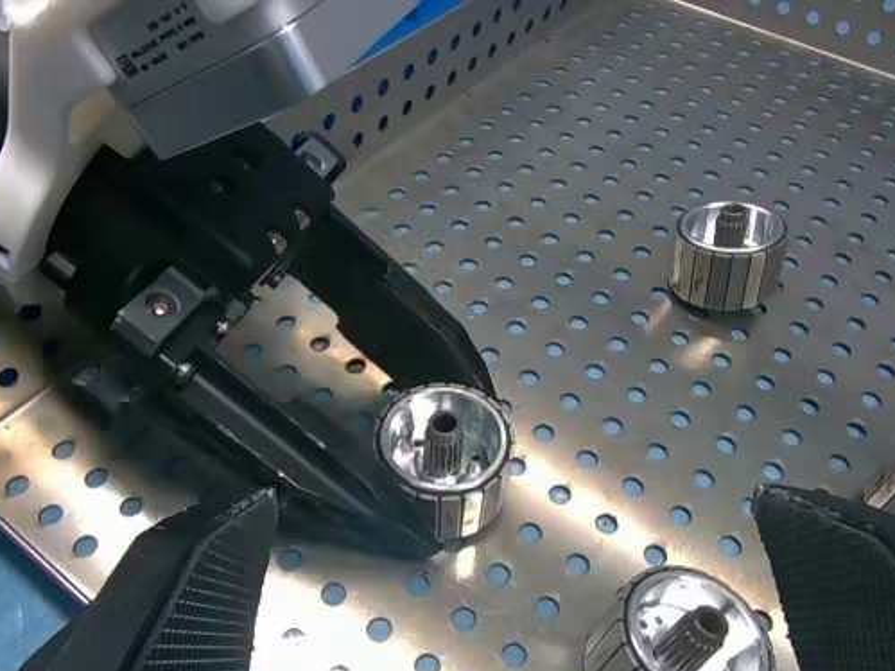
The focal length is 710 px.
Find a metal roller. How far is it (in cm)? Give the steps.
Position in the image: (729, 243)
Opposite edges: (721, 309), (736, 203)
Size in the image = √((736 - 721)² + (309 - 203)²) = 107 px
Real size ≈ 3.8 cm
Distance from the camera = focal length · real size / size in the image = 710 · 3.8 / 107 = 25.2 cm
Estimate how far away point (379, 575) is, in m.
0.18
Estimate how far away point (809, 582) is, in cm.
8.9
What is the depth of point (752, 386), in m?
0.23
